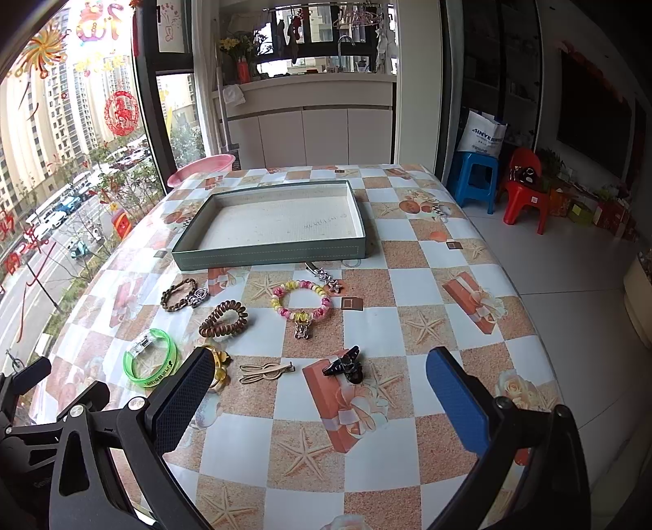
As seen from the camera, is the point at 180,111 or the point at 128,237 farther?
the point at 180,111

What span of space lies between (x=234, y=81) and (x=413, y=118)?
1.18 m

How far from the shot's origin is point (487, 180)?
1.43 m

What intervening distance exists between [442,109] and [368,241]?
1.38 m

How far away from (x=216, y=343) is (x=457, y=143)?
5.766 ft

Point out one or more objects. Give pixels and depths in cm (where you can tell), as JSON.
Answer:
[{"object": "brown spiral hair tie", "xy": [223, 318]}, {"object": "green bangle", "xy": [150, 363]}, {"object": "checkered starfish cloth", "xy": [415, 285], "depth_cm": 30.7}, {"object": "brown braided bracelet", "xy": [178, 288]}, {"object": "grey-green tray", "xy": [268, 253], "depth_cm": 33.8}, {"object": "pink-yellow bead bracelet", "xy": [300, 299]}]

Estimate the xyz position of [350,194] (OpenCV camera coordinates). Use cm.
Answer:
(5.7, -15.6, 44.4)

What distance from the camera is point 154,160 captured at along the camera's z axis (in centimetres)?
106.1

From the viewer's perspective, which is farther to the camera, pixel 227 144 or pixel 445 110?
pixel 227 144

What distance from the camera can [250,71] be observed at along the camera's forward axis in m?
1.21

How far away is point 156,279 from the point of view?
0.34m

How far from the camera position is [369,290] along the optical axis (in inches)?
12.12

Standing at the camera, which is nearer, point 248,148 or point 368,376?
point 368,376

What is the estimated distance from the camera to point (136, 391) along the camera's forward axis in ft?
0.69

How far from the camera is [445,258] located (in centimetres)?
34.0

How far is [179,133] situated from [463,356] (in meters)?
1.76

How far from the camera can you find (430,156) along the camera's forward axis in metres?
1.34

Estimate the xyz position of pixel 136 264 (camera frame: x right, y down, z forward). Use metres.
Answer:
(-0.333, -0.025, 0.368)
